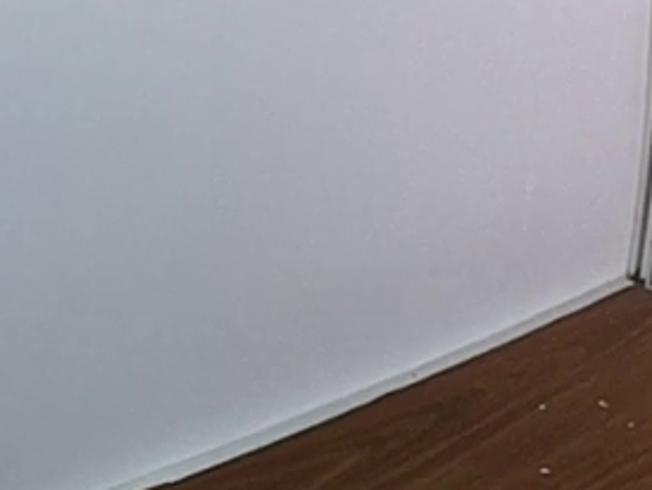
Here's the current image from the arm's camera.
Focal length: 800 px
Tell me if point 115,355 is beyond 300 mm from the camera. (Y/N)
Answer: Y
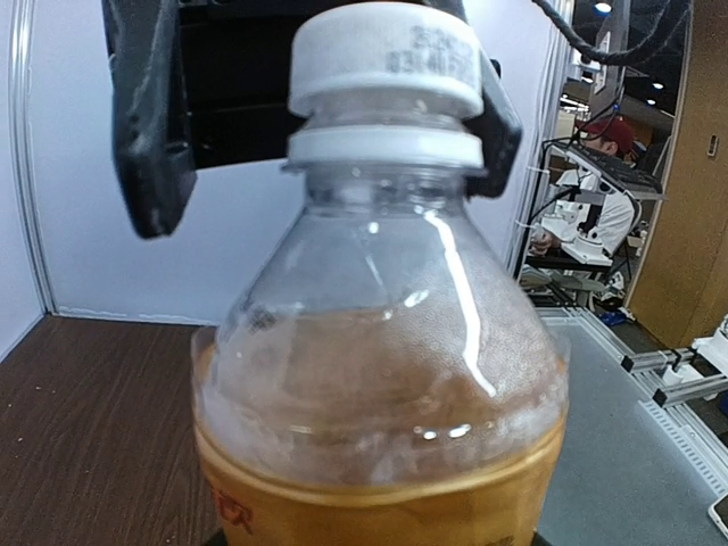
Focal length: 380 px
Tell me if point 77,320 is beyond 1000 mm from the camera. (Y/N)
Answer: N
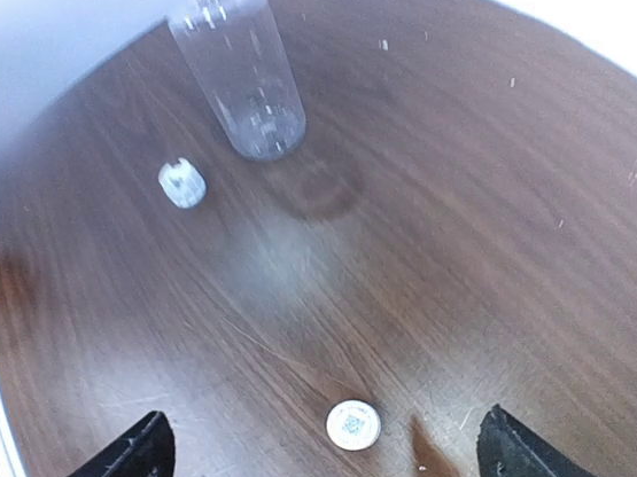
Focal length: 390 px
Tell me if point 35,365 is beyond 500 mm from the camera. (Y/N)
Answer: N
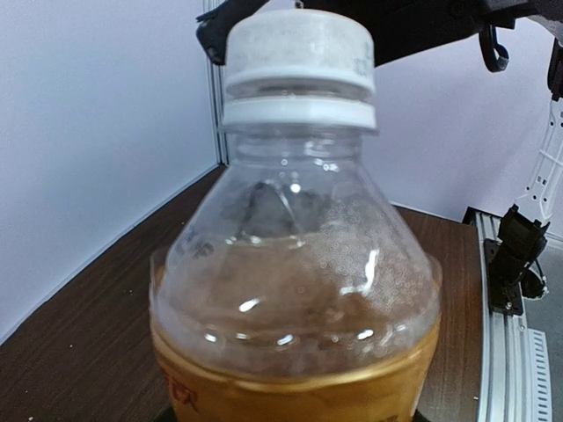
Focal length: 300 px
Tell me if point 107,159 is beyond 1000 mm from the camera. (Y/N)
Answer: N
